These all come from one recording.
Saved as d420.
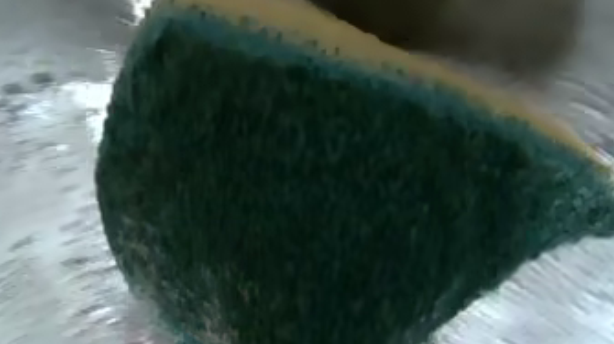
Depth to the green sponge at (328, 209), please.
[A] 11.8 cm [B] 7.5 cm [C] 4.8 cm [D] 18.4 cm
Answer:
[B] 7.5 cm
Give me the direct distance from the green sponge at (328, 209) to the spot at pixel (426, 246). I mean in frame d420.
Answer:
1.4 cm
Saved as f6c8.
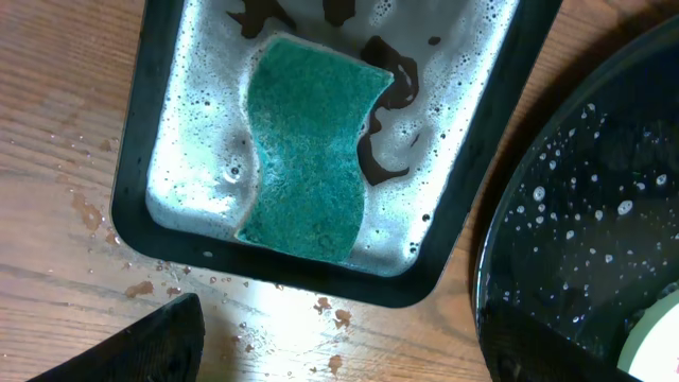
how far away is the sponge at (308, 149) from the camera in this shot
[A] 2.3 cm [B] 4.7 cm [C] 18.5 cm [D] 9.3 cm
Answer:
[C] 18.5 cm
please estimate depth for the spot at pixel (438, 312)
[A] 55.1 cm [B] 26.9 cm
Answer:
[B] 26.9 cm
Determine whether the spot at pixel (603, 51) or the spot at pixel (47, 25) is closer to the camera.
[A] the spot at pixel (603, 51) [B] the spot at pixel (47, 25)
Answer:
[B] the spot at pixel (47, 25)
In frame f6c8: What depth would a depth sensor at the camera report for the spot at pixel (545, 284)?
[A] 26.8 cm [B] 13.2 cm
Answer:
[A] 26.8 cm
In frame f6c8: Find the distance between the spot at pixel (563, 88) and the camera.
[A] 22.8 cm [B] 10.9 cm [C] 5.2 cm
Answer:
[A] 22.8 cm
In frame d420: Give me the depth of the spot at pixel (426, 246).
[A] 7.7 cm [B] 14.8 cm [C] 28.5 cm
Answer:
[A] 7.7 cm
